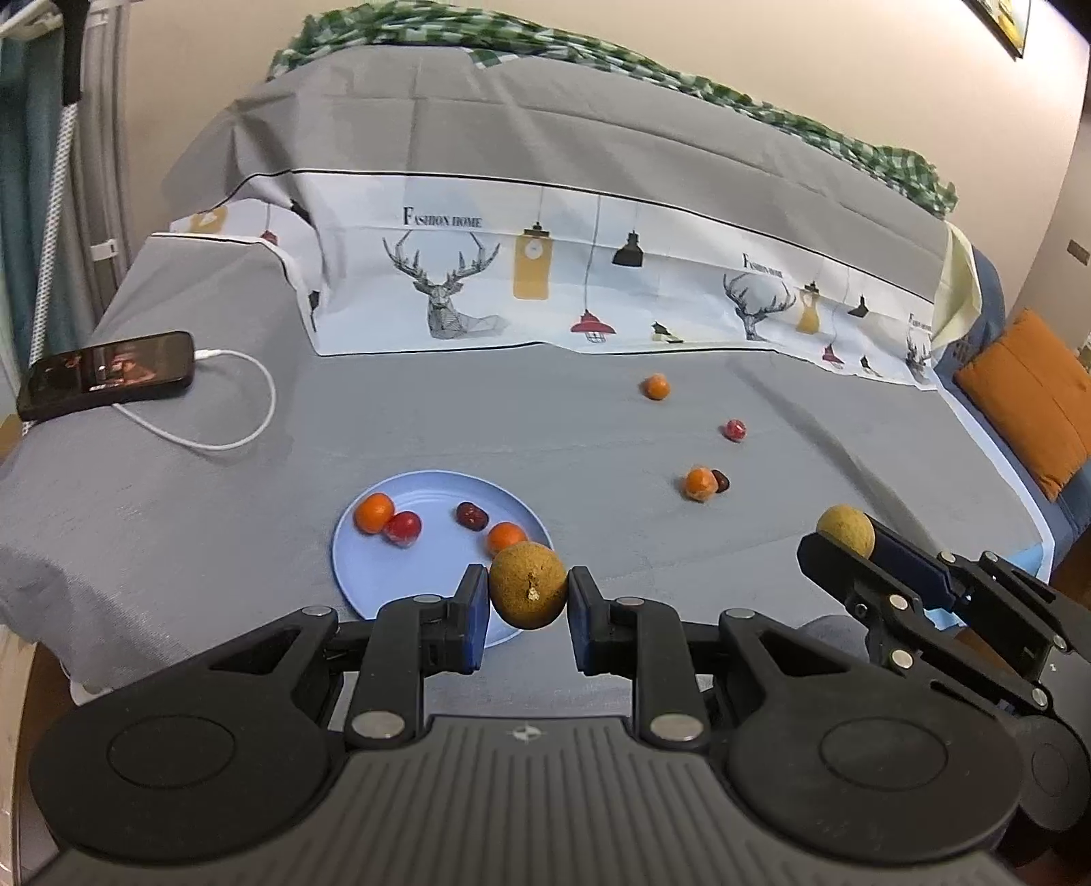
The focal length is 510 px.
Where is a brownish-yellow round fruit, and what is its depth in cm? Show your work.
Pixel: (528, 579)
Edges: (528, 541), (528, 629)
Size in the image = 629 - 541 = 88 px
Physical size ~ 2.4 cm
Distance = focal length * physical size / size in the image = 510 * 2.4 / 88 = 13.9 cm
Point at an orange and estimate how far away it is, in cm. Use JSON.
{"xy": [373, 512], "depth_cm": 43.4}
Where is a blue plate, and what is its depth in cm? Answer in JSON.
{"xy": [373, 570], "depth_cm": 42.0}
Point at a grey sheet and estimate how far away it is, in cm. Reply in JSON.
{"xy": [142, 552], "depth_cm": 24.0}
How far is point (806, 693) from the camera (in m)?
0.062
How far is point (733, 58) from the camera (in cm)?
74.3
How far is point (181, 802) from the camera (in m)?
0.037
